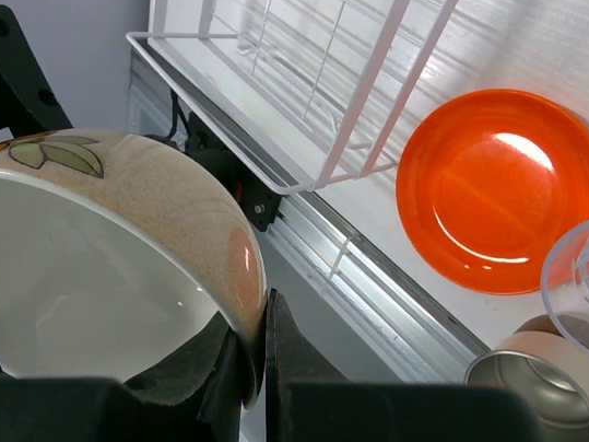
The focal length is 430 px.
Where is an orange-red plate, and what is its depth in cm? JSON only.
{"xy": [502, 170], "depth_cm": 31.1}
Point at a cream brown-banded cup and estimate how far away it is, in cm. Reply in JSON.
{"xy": [84, 248], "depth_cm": 15.4}
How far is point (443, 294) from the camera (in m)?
0.385
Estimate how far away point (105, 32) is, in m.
0.654
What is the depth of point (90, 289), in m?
0.163
